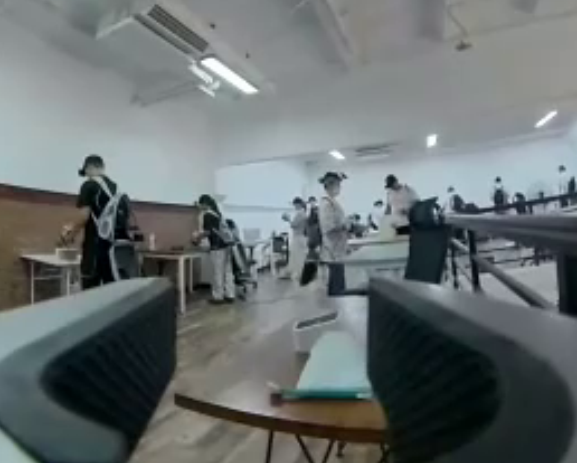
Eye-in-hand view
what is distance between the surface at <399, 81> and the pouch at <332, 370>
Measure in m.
Approx. 4.60 metres.
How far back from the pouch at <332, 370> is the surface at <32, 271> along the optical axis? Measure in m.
Approx. 2.30 metres.
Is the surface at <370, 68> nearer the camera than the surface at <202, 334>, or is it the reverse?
The surface at <202, 334>.
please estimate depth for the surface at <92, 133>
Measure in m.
Approx. 3.50 metres.
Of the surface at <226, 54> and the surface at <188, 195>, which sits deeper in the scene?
The surface at <188, 195>.
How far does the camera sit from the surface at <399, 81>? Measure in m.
Approx. 4.37 metres.
